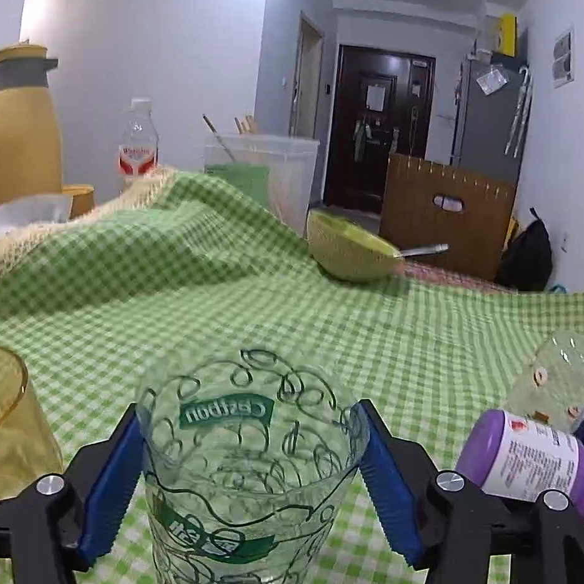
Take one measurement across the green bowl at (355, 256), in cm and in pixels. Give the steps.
Physical size ≈ 12.4 cm
Edge pixels: (307, 231), (392, 274)
Size in pixels = √((392 − 307)² + (274 − 231)²) = 95 px
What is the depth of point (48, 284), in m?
0.35
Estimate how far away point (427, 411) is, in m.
0.27
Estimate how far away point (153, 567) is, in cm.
14.8
